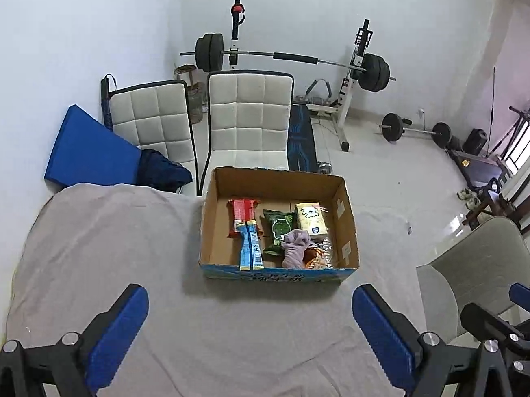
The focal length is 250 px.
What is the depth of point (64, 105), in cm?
64.6
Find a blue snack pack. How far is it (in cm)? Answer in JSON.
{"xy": [250, 247], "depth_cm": 50.9}
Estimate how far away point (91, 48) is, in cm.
68.5
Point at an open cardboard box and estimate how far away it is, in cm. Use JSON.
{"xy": [207, 233], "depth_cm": 55.0}
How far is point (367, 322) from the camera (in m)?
0.094
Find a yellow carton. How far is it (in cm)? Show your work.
Location: (310, 218)
Edges: (297, 225), (323, 218)
Size in the image = √((323 - 297)² + (225 - 218)²) = 27 px
Real size ≈ 6.7 cm
Distance = focal length · real size / size in the image = 250 · 6.7 / 27 = 62.0 cm
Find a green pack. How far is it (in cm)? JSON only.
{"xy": [279, 230], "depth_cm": 59.1}
